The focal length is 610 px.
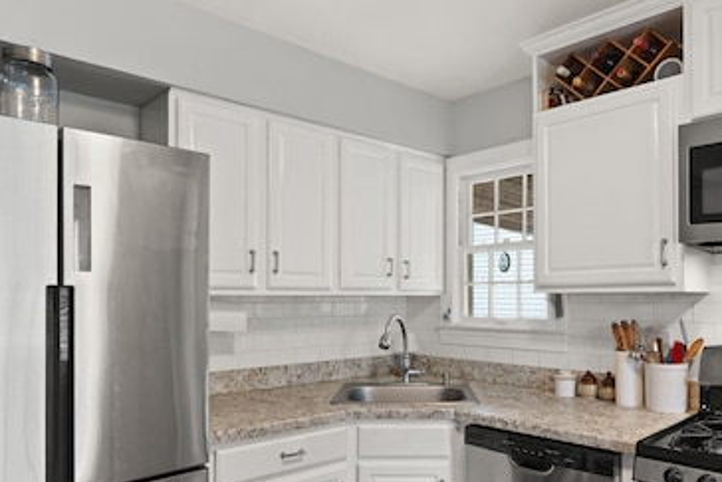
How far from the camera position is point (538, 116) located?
2656 millimetres

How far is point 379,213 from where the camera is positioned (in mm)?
3160

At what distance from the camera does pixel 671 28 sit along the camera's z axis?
95.2 inches

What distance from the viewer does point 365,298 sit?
349 centimetres

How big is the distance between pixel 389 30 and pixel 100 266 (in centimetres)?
157

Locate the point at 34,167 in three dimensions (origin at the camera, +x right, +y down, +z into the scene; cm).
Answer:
(-84, -18, 169)

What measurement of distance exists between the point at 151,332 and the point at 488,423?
126cm

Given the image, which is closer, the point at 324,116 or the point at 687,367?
the point at 687,367

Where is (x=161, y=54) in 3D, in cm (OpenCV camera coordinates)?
(-73, -68, 243)

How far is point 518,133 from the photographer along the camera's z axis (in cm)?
317

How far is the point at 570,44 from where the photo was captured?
2.58 metres

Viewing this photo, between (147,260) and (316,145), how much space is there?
4.07 feet

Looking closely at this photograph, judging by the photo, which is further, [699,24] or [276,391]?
[276,391]

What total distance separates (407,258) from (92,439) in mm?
1895

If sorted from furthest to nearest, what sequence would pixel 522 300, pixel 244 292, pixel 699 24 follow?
pixel 522 300, pixel 244 292, pixel 699 24

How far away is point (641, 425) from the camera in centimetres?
205

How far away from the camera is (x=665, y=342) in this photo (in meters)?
2.51

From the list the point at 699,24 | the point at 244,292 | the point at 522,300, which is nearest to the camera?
the point at 699,24

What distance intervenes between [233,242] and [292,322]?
748mm

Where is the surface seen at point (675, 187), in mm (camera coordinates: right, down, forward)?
(1143, -192, 2172)

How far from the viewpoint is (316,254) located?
9.43ft

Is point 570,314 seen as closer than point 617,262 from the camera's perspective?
No

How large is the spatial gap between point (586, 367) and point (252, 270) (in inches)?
63.0
